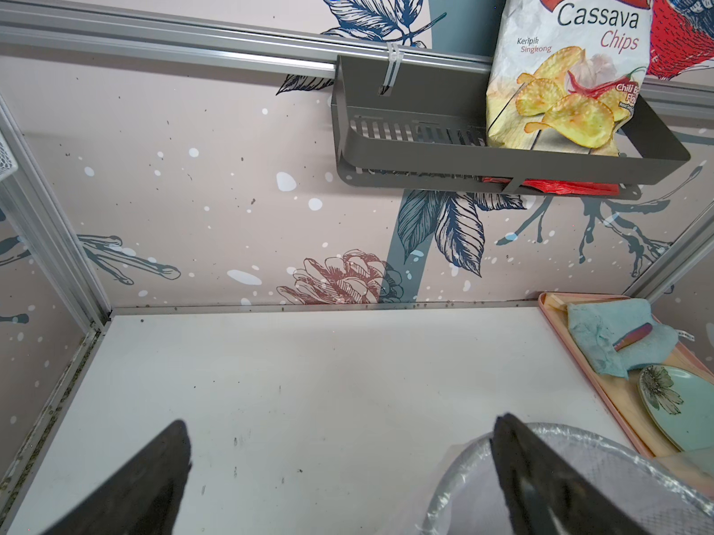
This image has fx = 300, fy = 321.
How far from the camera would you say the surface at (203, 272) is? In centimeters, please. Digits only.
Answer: 54.2
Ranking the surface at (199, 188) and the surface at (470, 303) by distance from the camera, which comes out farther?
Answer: surface at (470, 303)
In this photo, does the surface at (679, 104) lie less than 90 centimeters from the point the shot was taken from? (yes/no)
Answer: yes
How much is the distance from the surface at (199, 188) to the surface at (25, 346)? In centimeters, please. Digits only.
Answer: 32.7
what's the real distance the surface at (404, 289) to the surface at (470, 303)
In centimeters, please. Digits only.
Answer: 16.9
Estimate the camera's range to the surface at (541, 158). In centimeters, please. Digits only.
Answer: 31.9
